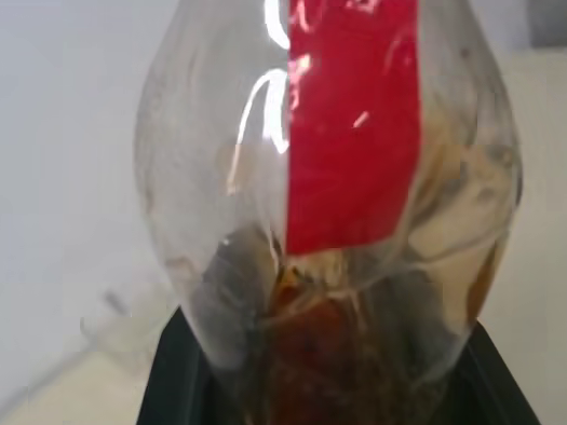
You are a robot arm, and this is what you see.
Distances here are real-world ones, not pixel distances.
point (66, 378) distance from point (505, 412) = 481mm
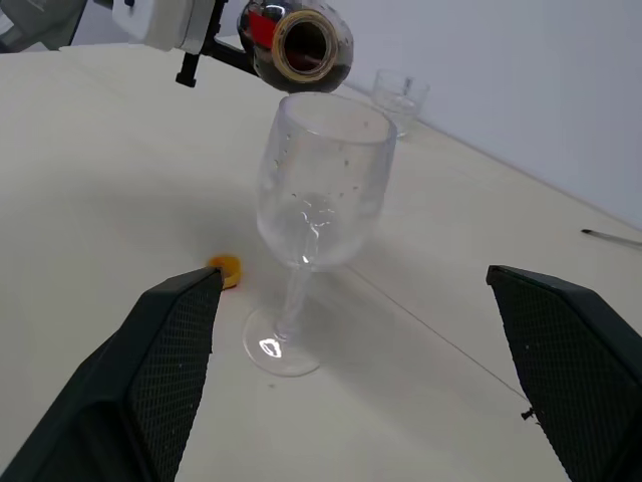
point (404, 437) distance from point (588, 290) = 207mm
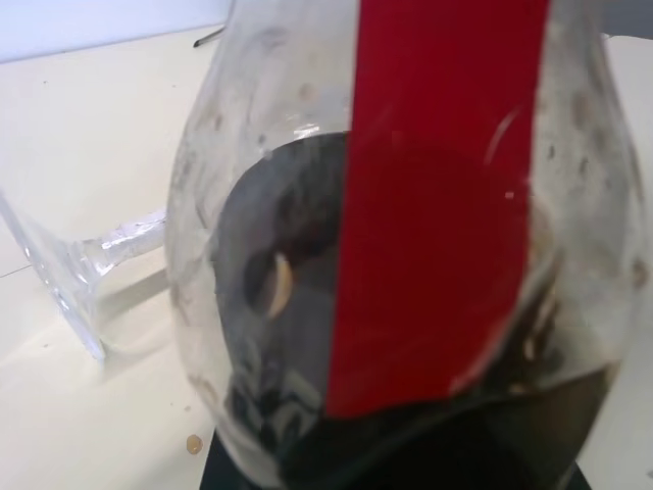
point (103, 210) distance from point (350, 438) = 204mm
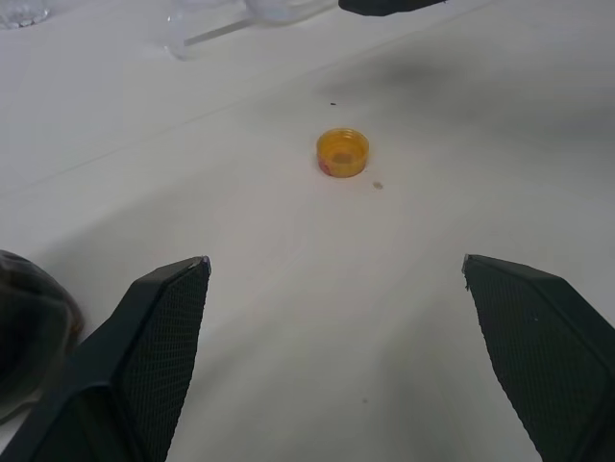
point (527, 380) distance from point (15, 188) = 258mm
